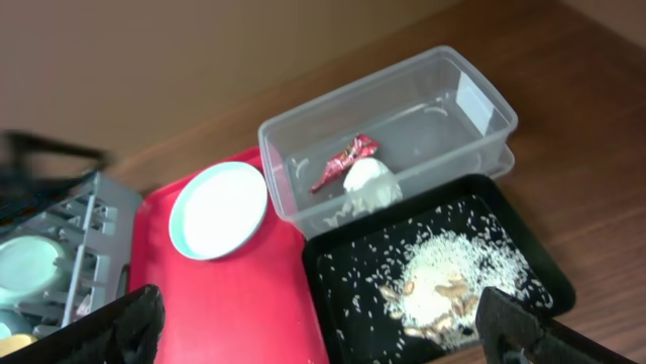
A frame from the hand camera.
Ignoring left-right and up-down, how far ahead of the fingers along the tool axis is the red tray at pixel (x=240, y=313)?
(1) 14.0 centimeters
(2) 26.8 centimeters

2

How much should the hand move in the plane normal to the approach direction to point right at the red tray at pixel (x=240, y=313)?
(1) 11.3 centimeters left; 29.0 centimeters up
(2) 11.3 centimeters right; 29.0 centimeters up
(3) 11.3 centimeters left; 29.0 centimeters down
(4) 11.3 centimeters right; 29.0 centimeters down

3

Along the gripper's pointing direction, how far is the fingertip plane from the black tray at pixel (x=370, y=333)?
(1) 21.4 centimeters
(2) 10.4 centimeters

1

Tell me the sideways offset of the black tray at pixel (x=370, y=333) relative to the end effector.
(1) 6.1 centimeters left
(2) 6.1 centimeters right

2

